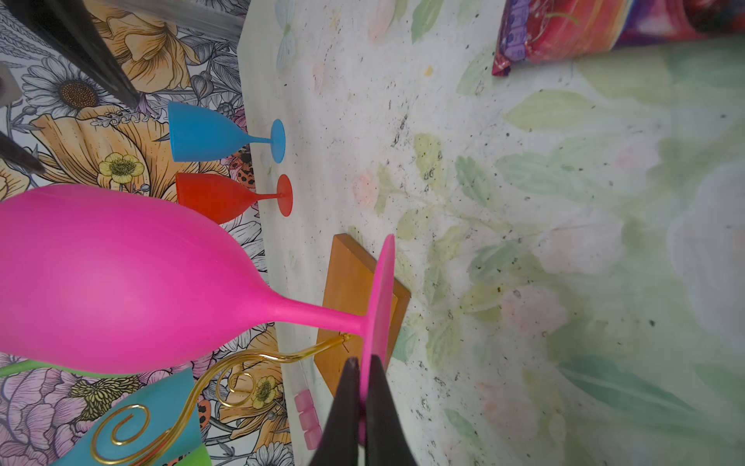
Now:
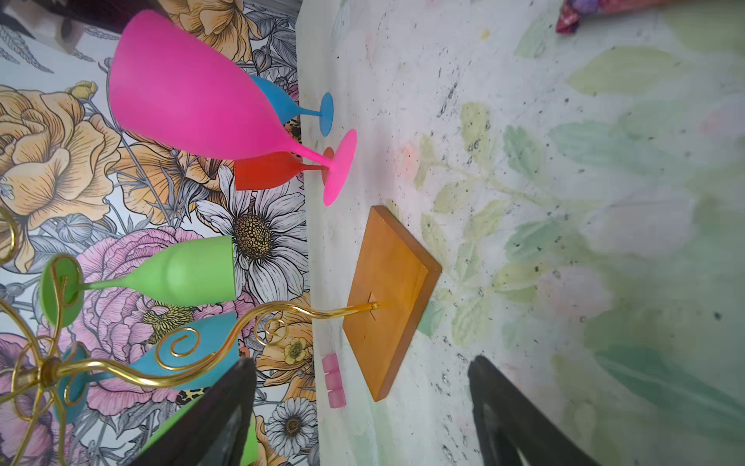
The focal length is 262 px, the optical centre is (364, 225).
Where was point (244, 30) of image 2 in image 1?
[179, 55]
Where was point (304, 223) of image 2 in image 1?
[262, 252]
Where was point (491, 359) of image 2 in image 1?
[467, 379]
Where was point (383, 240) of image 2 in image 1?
[349, 270]
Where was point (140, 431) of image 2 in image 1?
out of view
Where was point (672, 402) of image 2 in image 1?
[626, 403]
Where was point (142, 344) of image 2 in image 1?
[72, 423]
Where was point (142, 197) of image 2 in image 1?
hidden
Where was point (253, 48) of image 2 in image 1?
[191, 73]
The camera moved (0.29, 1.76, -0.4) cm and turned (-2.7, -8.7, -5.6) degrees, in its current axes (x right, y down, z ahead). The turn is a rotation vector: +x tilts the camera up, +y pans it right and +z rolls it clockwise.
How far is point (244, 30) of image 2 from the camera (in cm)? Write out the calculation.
Same point in image 1: (179, 55)
Lens distortion: small, but non-square pixels can throw off triangulation
Depth ≈ 66.3 cm
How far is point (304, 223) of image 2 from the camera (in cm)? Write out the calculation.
Same point in image 1: (262, 252)
Lens distortion: small
With the camera's turn undone = (262, 252) rotated by (2.7, 8.7, 5.6) degrees = (304, 231)
Disparity in y = 231 − 223 = 8 px, too small to triangulate
Depth ≈ 69.8 cm
